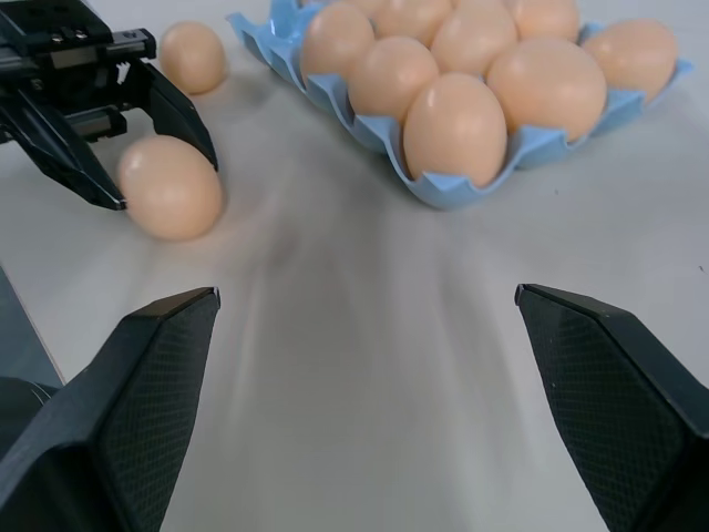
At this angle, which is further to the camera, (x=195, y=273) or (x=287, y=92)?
(x=287, y=92)

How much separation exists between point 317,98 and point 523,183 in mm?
108

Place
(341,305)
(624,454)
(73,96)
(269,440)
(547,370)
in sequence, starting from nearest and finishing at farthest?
(624,454) < (547,370) < (269,440) < (341,305) < (73,96)

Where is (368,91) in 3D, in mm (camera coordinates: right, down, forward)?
(9, -74, 186)

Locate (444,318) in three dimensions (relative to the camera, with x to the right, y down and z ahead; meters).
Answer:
(0.034, 0.019, 0.155)

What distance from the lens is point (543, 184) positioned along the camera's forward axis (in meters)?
0.194

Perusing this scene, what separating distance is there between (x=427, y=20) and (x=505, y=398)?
189mm

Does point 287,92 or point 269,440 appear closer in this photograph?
point 269,440

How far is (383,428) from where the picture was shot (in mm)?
133

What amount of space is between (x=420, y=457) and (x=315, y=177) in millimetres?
141

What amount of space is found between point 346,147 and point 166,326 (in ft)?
0.583

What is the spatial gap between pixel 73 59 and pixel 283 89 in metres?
0.120

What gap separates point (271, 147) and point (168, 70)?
0.292 feet

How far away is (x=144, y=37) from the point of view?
213 mm

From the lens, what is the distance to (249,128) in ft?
0.830

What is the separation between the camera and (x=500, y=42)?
0.197 m

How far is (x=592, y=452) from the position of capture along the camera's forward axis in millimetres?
73

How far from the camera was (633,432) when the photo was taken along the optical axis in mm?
63

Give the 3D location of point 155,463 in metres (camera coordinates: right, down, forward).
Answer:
(-0.030, 0.031, 0.067)

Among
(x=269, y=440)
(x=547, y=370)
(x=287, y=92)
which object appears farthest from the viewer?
(x=287, y=92)

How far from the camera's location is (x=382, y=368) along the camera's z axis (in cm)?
14.6

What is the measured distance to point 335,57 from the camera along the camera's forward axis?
0.210 meters

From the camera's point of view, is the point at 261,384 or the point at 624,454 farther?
the point at 261,384
